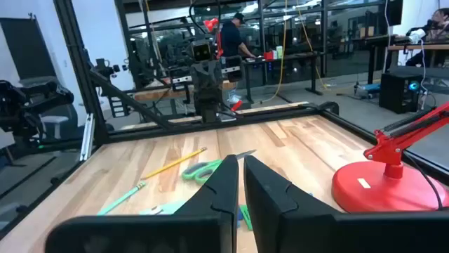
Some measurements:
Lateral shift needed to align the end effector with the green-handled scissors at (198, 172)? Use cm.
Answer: 6.2cm to the left
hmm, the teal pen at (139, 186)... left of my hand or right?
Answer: Left
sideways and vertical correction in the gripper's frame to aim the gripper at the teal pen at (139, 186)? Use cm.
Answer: 18.4cm to the left, 22.8cm down
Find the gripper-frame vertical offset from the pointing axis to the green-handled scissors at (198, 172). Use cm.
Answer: 20.6cm down
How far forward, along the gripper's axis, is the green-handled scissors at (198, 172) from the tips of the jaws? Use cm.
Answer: 31.7cm
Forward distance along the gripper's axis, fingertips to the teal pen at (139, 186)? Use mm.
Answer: 298mm
